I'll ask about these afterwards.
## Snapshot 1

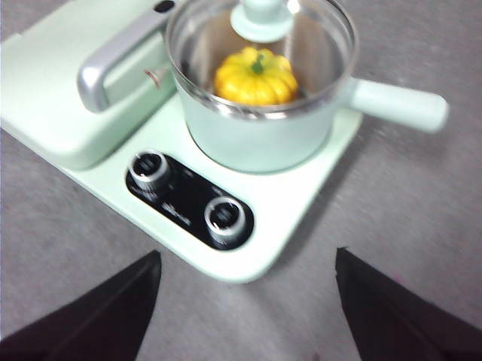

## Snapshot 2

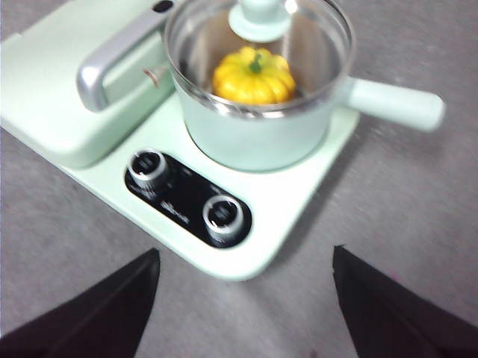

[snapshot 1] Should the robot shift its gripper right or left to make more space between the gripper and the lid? Left
